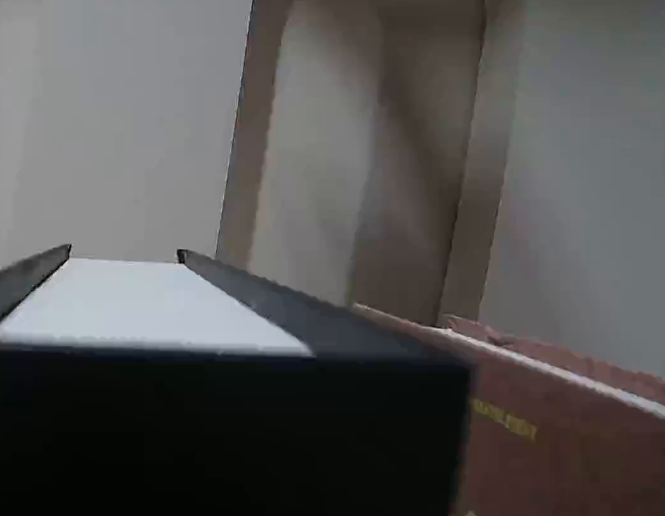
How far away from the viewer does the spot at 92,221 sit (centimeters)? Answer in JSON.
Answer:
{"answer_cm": 137.2}
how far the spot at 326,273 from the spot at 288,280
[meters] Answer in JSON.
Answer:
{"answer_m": 0.117}
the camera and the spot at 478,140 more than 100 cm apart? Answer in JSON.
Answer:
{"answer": true}
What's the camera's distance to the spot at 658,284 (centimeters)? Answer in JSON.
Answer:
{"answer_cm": 216.2}
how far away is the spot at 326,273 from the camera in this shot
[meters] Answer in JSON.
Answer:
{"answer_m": 1.865}
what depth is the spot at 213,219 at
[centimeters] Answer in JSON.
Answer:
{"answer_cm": 150.2}
